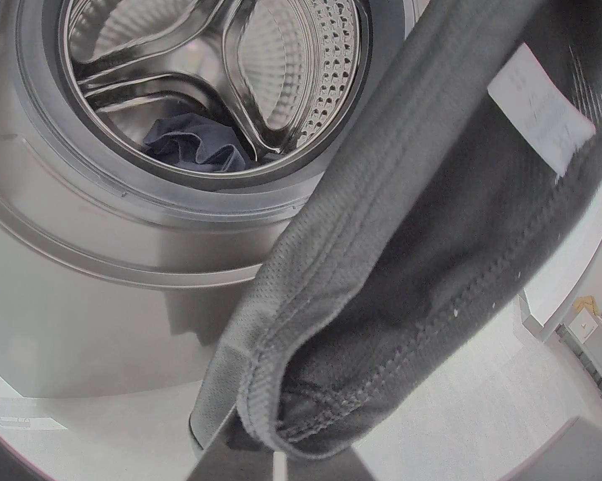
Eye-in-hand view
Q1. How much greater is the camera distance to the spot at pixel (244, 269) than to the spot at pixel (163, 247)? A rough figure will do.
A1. 0.06 m.

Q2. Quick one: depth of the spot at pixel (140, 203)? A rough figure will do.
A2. 0.13 m.

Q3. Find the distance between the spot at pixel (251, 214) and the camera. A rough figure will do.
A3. 0.18 m.

